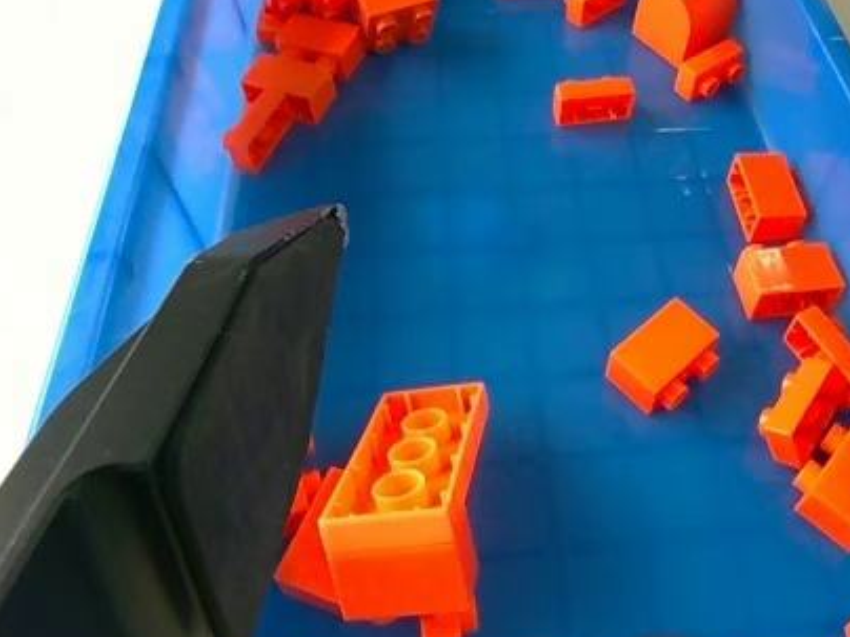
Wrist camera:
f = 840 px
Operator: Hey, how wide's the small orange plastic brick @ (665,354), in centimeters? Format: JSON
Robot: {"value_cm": 2.0}
